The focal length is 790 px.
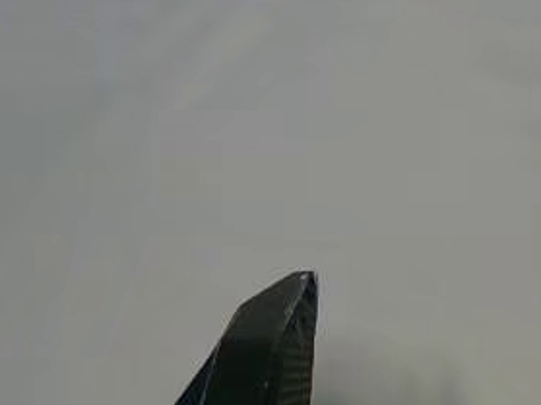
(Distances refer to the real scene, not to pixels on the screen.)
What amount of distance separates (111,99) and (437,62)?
0.179m

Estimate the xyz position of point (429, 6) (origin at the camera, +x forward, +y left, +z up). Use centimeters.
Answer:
(43.9, -9.0, 11.1)

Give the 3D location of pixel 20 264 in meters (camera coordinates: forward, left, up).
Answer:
(0.408, 0.118, -0.030)

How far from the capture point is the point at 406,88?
40.9 cm

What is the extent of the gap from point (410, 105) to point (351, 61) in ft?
0.151

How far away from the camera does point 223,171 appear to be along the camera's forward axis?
16.02 inches

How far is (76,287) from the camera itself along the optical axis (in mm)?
393

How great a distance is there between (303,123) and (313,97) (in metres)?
0.017

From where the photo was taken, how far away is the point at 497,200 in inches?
14.20

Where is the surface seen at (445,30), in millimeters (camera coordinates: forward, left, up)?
(426, -96, 95)

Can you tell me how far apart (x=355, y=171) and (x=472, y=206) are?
6.1 cm

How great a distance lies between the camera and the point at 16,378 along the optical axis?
0.376 meters

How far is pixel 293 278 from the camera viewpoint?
0.112 m

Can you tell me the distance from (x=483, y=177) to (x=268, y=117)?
118mm

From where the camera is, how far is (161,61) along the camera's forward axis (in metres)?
0.462

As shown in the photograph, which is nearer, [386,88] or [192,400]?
[192,400]

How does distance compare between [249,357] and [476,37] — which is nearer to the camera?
[249,357]

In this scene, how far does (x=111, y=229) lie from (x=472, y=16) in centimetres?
22.2

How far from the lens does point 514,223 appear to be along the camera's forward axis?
1.156ft

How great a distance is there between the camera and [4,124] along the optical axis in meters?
0.465

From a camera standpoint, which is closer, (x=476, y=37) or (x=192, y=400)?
(x=192, y=400)
